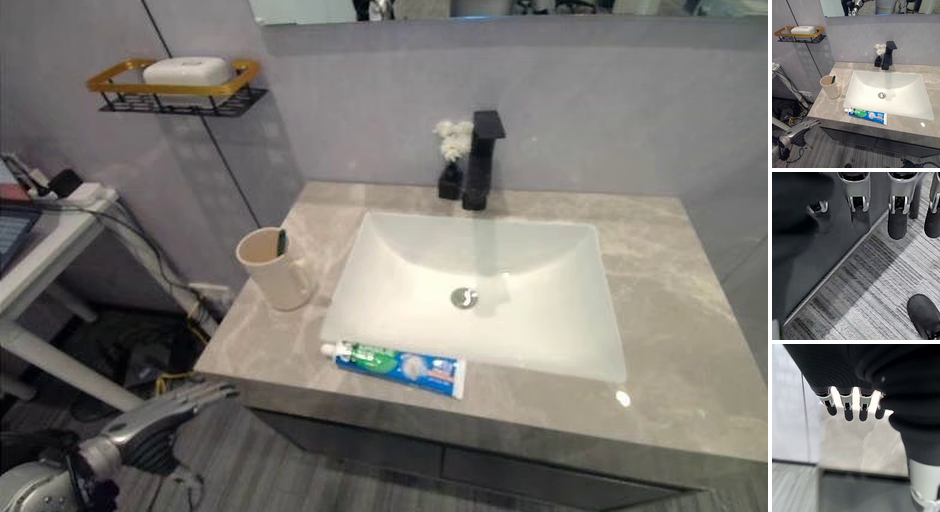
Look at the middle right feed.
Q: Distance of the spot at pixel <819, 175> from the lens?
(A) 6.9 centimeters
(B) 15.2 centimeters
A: A
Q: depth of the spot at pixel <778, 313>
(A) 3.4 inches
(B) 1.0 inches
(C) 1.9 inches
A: A
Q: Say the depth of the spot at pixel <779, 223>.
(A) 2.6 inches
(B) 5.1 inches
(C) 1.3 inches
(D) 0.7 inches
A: A
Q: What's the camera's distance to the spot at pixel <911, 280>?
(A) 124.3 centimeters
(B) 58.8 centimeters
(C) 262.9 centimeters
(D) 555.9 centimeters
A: B
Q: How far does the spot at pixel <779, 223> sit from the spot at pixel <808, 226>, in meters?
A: 0.008 meters
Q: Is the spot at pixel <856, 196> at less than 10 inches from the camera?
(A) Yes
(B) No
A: A
